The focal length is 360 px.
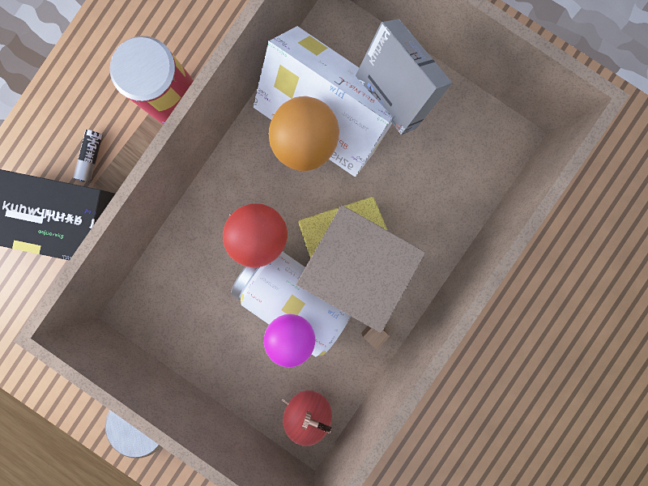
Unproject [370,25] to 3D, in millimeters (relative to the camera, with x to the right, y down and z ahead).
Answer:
(66, -308, 516)

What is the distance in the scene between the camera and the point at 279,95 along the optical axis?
0.45 meters

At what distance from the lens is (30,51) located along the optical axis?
128.3cm

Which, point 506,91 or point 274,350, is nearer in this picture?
point 274,350

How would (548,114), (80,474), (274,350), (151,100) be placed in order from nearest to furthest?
(274,350)
(151,100)
(548,114)
(80,474)

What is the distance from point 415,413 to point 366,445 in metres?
0.13

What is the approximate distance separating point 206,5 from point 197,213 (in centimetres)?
29.9

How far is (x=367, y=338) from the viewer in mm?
485

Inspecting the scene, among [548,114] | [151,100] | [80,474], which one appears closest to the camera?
[151,100]

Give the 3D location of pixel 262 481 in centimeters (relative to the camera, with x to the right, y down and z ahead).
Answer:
(-7.1, 27.7, 42.3)

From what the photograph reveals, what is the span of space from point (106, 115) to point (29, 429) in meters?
0.63

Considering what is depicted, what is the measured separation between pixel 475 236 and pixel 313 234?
9.06 inches

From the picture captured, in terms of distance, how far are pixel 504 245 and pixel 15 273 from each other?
654 mm

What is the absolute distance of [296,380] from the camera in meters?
0.51

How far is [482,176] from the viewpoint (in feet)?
1.68

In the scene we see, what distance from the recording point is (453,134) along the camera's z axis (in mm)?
512

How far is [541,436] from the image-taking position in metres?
0.51

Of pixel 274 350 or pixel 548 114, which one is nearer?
pixel 274 350

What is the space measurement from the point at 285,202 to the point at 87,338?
1.006 feet

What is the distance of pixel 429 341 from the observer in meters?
0.43

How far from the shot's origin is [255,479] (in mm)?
419

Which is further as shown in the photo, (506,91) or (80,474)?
(80,474)

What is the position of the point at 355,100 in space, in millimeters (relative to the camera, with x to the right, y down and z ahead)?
(35, -158, 404)
